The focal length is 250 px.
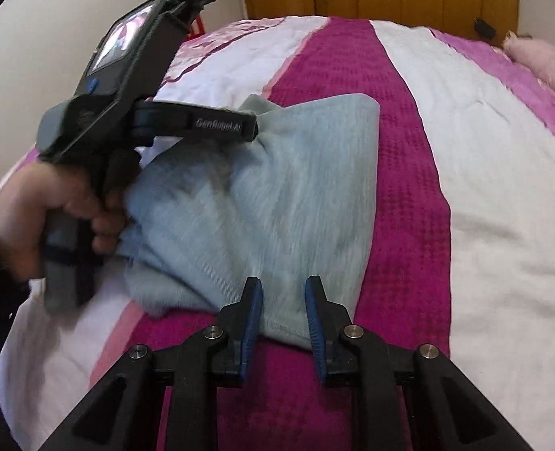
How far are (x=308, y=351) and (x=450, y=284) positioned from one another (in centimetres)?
10.6

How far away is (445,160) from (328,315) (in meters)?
0.217

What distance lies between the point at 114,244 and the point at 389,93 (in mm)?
386

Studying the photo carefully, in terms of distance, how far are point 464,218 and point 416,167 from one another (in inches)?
2.64

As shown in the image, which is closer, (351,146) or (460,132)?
(351,146)

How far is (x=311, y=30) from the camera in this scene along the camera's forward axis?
2.093 feet

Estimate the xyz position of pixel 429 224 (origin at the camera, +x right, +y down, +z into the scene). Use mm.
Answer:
(118, 0, 165)

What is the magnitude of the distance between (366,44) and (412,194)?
560 mm

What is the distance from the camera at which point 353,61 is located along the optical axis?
39.9cm

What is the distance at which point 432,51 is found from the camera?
0.475 meters

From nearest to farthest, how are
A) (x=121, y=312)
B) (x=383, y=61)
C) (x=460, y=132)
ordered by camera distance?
(x=121, y=312)
(x=460, y=132)
(x=383, y=61)

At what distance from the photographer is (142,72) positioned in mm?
118

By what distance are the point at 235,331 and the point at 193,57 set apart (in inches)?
29.58

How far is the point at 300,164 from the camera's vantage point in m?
0.178

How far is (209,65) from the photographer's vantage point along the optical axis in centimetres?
47.7

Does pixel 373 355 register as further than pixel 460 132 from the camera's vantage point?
No

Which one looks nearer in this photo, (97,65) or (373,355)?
(373,355)

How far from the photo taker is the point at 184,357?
0.065 metres

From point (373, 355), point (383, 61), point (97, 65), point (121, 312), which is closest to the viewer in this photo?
point (373, 355)

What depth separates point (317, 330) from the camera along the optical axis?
88 millimetres

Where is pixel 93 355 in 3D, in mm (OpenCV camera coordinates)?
(-148, 105, 136)

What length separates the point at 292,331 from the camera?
127 millimetres

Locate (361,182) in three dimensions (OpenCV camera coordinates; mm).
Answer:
(60, -31, 167)
